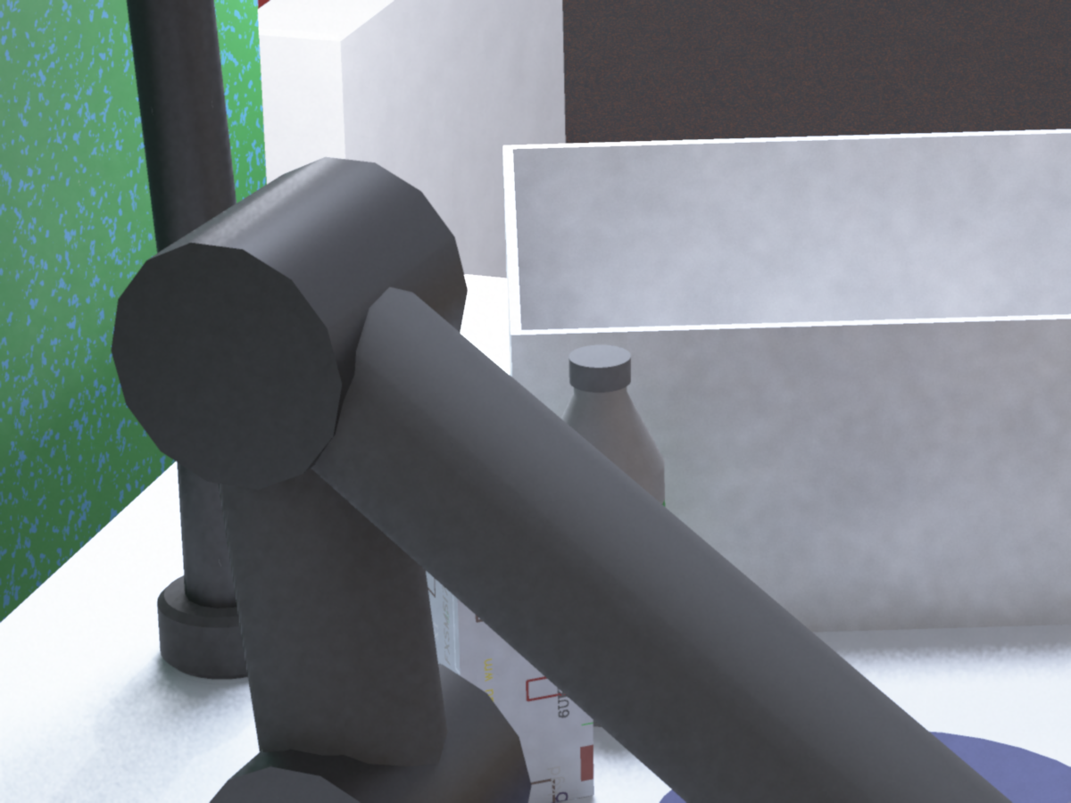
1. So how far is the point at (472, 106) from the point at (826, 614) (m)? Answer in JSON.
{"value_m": 1.51}
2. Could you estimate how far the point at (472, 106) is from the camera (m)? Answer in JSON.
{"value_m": 3.49}
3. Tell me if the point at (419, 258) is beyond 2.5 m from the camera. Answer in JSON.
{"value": false}
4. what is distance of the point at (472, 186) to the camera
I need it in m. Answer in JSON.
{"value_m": 3.51}
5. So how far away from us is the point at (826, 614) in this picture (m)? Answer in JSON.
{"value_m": 2.04}
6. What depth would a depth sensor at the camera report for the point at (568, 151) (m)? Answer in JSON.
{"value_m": 2.25}
